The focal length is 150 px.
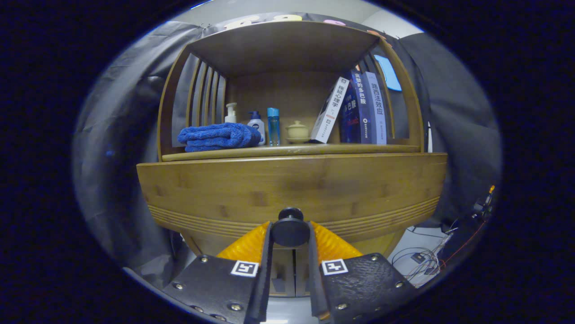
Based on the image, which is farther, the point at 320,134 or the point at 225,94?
the point at 225,94

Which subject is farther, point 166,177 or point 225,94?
point 225,94

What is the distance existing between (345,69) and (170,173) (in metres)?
0.711

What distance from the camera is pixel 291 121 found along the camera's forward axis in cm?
54.8

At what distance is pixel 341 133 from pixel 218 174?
0.462 m

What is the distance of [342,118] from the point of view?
1.603ft

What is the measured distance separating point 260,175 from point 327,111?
30.2 cm

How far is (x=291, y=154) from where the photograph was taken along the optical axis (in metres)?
0.211

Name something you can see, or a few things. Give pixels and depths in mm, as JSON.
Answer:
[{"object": "tabletop", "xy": [287, 150], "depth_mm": 210}, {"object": "little pot", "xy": [297, 131], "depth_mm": 451}, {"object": "blue towel", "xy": [218, 136], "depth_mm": 267}]

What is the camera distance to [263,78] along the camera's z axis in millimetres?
511

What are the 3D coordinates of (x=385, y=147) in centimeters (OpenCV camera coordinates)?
(16.5, -3.9, 21.3)

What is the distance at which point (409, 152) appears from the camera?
0.212m

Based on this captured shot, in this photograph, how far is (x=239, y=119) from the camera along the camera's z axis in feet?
1.782

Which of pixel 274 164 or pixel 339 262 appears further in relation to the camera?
pixel 274 164

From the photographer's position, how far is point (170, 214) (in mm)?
220

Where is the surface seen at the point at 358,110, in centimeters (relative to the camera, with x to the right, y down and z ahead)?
(19.5, -18.5, 35.4)

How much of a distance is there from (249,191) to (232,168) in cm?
4.5

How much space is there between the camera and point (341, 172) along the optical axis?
201mm
